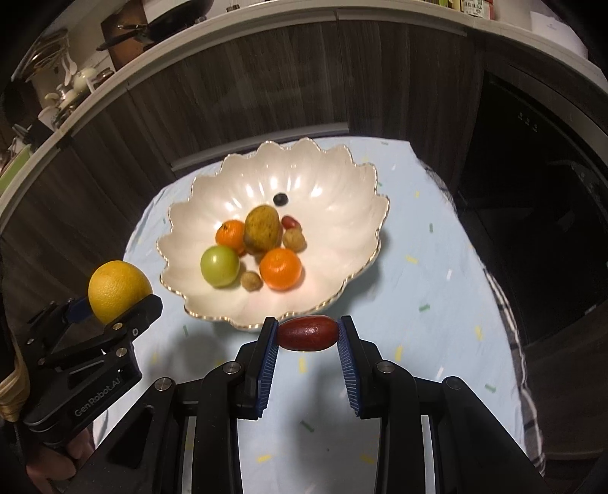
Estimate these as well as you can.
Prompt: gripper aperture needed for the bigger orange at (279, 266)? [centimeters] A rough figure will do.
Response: It's about 4 cm across.

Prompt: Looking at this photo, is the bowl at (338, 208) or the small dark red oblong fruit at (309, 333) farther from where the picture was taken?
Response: It would be the bowl.

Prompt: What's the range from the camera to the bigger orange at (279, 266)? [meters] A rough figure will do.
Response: Somewhere near 0.24 m.

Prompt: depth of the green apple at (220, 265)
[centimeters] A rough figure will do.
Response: Its depth is about 25 cm.

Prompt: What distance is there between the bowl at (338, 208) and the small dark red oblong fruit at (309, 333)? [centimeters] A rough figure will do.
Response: Just about 23 cm.

